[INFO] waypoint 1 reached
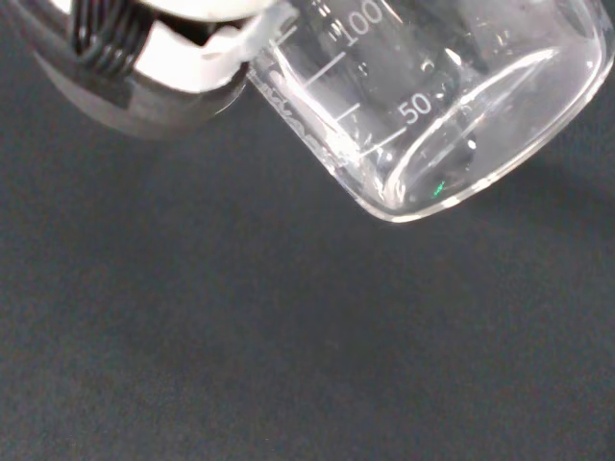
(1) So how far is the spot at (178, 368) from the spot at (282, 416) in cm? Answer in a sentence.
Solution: The actual distance between the spot at (178, 368) and the spot at (282, 416) is close to 4.7 centimeters.
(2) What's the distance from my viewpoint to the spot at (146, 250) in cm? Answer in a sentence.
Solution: In this image, the depth of the spot at (146, 250) is roughly 24.8 centimeters.
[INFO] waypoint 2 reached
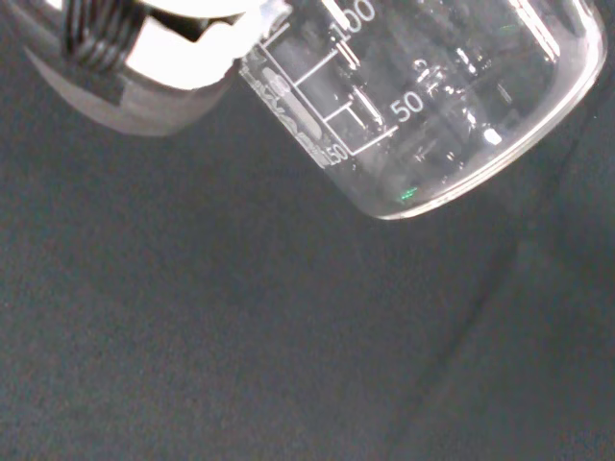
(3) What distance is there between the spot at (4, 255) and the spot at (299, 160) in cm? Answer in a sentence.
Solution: Measured point to point, the spot at (4, 255) and the spot at (299, 160) are 13.2 centimeters apart.
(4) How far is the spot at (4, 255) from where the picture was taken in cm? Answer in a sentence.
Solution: In camera coordinates, the spot at (4, 255) has a depth of 23.8 centimeters.
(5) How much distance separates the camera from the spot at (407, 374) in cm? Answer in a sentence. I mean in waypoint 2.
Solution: The camera sees the spot at (407, 374) at a depth of 31.6 centimeters.
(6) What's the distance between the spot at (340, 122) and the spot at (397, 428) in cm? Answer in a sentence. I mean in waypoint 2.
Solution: The segment joining the spot at (340, 122) and the spot at (397, 428) has a length of 20.0 centimeters.
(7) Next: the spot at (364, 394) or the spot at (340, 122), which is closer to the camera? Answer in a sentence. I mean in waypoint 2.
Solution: Out of the spot at (364, 394) and the spot at (340, 122), closest to the camera is the spot at (340, 122).
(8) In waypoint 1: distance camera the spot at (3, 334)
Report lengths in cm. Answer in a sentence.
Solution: The image puts the spot at (3, 334) at a depth of 23.6 centimeters.
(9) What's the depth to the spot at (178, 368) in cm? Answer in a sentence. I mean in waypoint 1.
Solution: The range from the camera to the spot at (178, 368) is 23.9 centimeters.
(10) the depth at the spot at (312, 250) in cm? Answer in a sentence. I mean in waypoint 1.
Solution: The spot at (312, 250) lies at roughly 25.4 centimeters from the camera.
